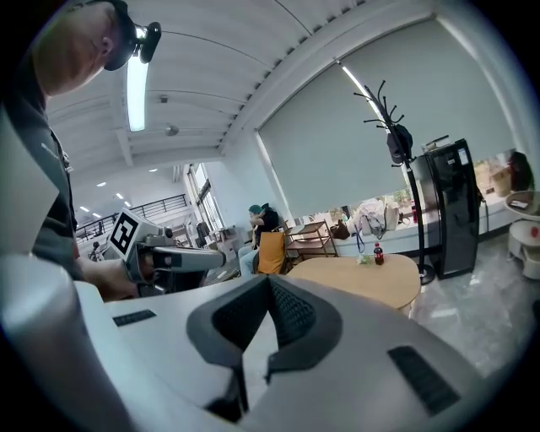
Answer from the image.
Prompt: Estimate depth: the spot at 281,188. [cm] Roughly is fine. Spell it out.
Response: two hundred twenty-five centimetres

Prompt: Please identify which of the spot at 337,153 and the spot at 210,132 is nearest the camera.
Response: the spot at 337,153

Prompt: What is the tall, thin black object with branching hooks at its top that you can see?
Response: It is a coat rack.

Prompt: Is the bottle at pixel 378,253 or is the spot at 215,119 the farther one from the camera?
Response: the spot at 215,119

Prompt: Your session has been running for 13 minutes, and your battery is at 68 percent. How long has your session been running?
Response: My session has been running for 13 minutes.

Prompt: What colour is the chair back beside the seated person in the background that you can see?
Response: Orange-yellow

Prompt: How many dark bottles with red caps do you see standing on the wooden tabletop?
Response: One

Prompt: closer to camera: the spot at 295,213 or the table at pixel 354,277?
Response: the table at pixel 354,277

